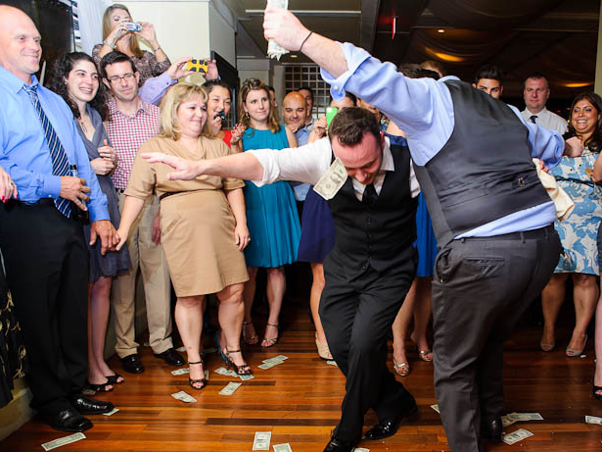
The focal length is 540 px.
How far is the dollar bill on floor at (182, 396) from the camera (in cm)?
293.8
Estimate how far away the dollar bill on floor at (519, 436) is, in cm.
252.5
